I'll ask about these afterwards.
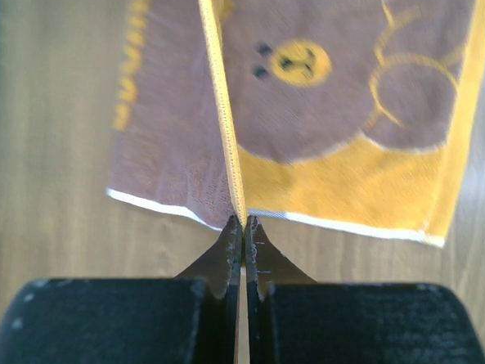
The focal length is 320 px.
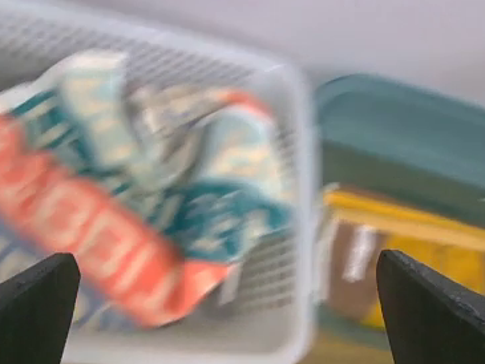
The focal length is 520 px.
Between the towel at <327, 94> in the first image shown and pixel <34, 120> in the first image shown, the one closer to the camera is the towel at <327, 94> in the first image shown.
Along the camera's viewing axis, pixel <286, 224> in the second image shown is 406 mm out.
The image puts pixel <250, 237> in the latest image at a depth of 371 mm.
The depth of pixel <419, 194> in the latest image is 581 mm.
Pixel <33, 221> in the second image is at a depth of 377 mm.
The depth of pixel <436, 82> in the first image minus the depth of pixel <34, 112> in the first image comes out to -106 mm.
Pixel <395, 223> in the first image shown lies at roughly 235 mm from the camera.
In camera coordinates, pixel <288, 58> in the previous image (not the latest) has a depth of 250 mm.
